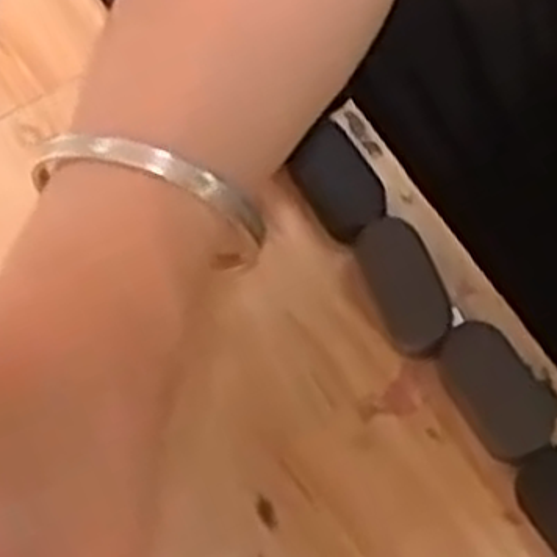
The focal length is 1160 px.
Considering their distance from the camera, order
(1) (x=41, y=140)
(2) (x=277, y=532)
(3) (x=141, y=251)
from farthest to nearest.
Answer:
(1) (x=41, y=140)
(2) (x=277, y=532)
(3) (x=141, y=251)

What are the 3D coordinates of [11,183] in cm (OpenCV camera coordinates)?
(-8.1, -2.9, 35.4)

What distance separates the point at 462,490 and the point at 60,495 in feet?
0.48

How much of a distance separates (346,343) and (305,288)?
0.02m

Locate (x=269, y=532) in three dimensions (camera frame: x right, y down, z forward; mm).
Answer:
(-2, 67, 320)

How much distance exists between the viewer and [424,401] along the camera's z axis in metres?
0.33

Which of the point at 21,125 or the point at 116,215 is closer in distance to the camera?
the point at 116,215

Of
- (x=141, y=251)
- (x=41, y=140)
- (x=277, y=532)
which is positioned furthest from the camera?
(x=41, y=140)

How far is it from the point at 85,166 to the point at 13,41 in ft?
0.43

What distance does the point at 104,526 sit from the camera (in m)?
0.21

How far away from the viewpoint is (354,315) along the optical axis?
1.106 feet

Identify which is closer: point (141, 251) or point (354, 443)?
point (141, 251)

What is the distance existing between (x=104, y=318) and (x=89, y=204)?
0.03 meters

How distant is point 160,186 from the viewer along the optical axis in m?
0.26

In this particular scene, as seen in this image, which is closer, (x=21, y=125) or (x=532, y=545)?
(x=532, y=545)

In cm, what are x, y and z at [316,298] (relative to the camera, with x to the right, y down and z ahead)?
(1.1, 0.5, 33.8)

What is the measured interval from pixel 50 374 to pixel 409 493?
0.454 ft

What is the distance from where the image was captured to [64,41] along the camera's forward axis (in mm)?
367

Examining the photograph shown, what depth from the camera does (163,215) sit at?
0.26 meters

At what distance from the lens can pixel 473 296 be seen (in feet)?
1.11

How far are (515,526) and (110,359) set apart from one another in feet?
0.47

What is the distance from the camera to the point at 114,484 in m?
0.22

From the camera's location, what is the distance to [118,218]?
0.811 feet
